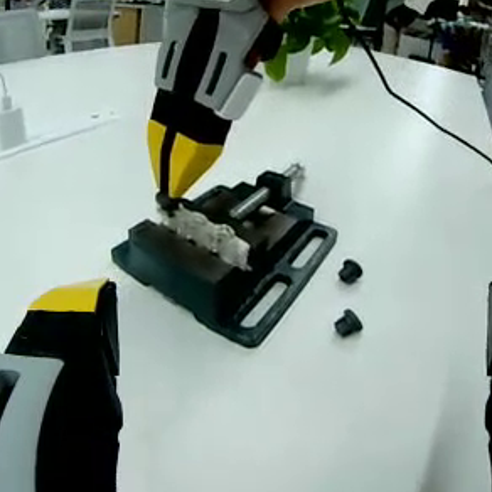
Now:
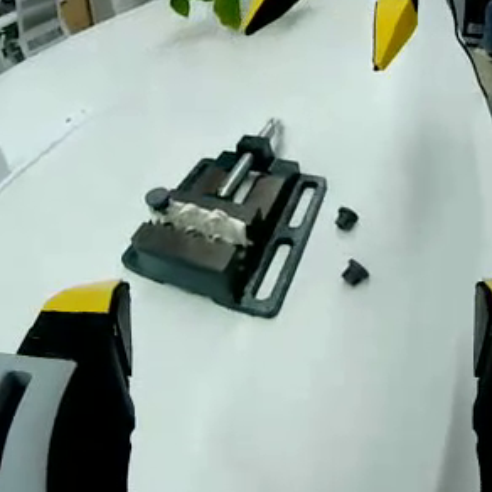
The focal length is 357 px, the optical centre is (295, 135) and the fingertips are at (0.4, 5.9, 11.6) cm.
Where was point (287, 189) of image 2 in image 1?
[297, 230]
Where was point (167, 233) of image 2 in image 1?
[168, 236]
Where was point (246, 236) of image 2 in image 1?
[247, 260]
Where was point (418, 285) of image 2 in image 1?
[411, 347]
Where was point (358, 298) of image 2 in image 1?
[348, 349]
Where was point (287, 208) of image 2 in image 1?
[293, 248]
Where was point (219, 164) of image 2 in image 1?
[235, 192]
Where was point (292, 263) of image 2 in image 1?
[285, 301]
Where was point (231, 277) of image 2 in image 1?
[220, 296]
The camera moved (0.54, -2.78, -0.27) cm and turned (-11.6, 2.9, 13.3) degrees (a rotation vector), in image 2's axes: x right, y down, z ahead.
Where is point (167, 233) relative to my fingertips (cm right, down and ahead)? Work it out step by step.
Same point in image 1: (168, 236)
Lens distortion: significant, but it mostly cancels in the depth
Without the rotation = (168, 236) rotated by (11.6, -2.9, -13.3) degrees = (171, 190)
Shift in y = 190 - 233 = -43 px
Pixels from centre = 190 - 135 = 55 px
Depth = (focal length × move down - pixels from centre × move ahead) / shift = (357 × (-2.78) - 55 × (-0.27)) / (-43) = (-992.46 - (-14.85)) / (-43) = -977.61 / (-43) = 22.7 cm
Right of the camera ≈ -8.8 cm
Down from the camera ≈ 6.7 cm
From the fingertips = (right, down, depth) - fingertips = (-8.8, 6.7, 22.7) - (0.4, 5.9, 11.6) = (-9.2, 0.8, 11.1) cm
Between the fingers? no
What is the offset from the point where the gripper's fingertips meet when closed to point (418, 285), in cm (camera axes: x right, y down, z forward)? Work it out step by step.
Same point in image 1: (411, 347)
Lens distortion: too large to triangulate
Estimated depth ≈ 23.5 cm
Right of the camera ≈ 9.1 cm
Down from the camera ≈ 11.0 cm
From the fingertips = (right, down, depth) - fingertips = (9.1, 11.0, 23.5) - (0.4, 5.9, 11.6) = (8.7, 5.1, 11.9) cm
Between the fingers? no
